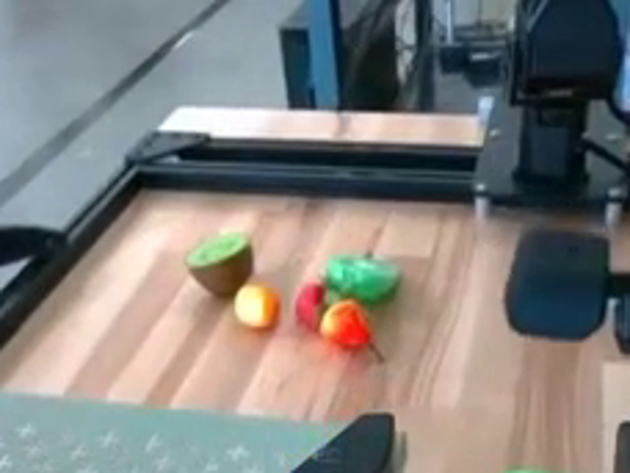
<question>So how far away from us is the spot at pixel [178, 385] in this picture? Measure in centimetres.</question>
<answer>59 cm</answer>
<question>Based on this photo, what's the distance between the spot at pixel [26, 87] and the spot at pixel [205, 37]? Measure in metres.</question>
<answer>0.79 m</answer>
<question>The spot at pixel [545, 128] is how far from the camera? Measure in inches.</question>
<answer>28 in</answer>
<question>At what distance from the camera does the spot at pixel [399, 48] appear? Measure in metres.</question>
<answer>2.78 m</answer>
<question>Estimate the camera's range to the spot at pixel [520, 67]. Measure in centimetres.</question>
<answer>69 cm</answer>
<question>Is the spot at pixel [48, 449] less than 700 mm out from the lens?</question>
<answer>yes</answer>
